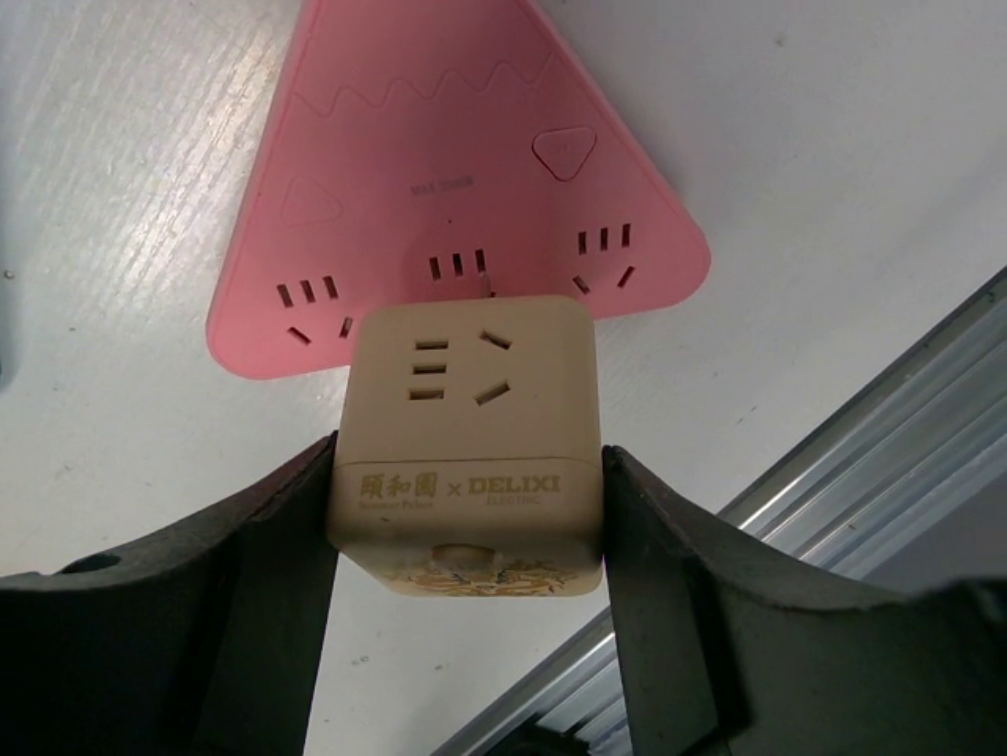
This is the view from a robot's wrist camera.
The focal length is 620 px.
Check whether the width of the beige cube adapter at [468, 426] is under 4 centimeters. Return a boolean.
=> False
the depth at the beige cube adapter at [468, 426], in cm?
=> 12.4 centimeters
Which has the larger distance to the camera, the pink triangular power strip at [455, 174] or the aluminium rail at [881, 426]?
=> The aluminium rail
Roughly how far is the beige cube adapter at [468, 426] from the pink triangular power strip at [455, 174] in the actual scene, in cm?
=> 6.8 centimeters
